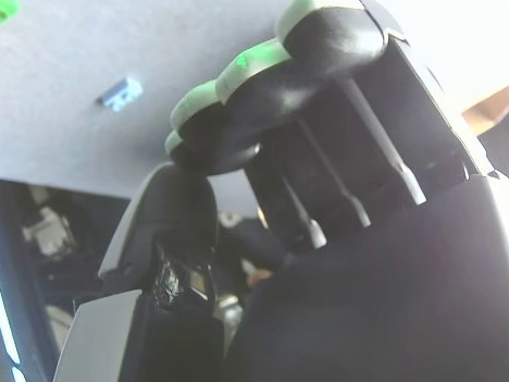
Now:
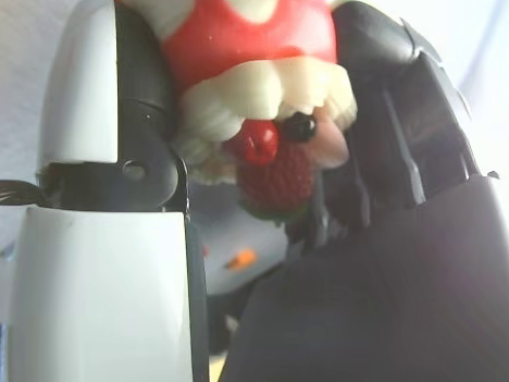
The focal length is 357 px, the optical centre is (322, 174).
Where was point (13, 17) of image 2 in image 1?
out of view
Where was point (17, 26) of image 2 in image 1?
out of view
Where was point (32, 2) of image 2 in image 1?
out of view
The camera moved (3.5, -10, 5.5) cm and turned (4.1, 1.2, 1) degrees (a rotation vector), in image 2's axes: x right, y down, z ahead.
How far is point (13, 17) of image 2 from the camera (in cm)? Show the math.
In image 1: out of view, so can't triangulate
Depth ≈ 13.7 cm
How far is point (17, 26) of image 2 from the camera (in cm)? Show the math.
In image 1: out of view, so can't triangulate
Depth ≈ 14.1 cm
